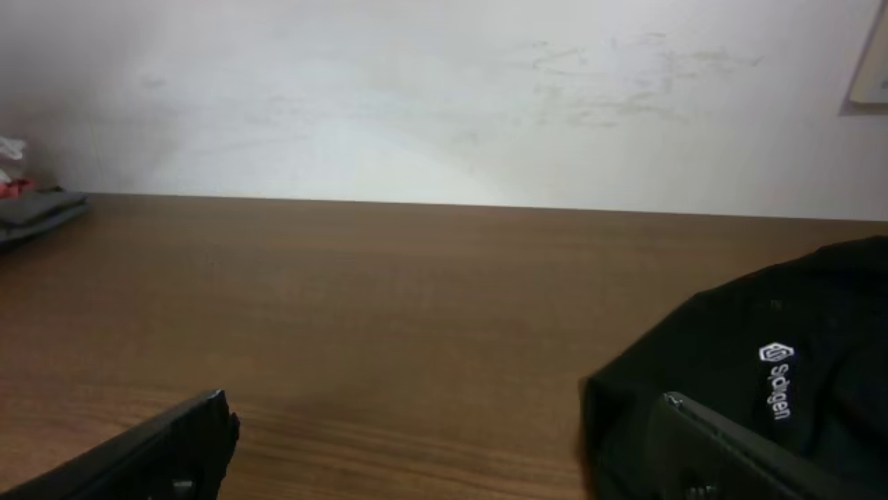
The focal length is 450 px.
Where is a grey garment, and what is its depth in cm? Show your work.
Location: (38, 210)
Opposite edges: (33, 191), (46, 231)
Apparent size = sqrt((46 - 33)**2 + (231 - 191)**2) = 42 px
Real size ~ 5.4 cm
Depth = focal length * real size / apparent size = 450 * 5.4 / 42 = 57.9 cm
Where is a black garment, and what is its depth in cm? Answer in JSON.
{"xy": [806, 306], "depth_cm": 37.1}
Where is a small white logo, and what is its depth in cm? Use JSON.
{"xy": [774, 352], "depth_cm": 33.8}
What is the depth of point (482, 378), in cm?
34.1
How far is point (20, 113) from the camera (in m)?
0.701
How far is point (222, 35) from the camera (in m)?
0.586
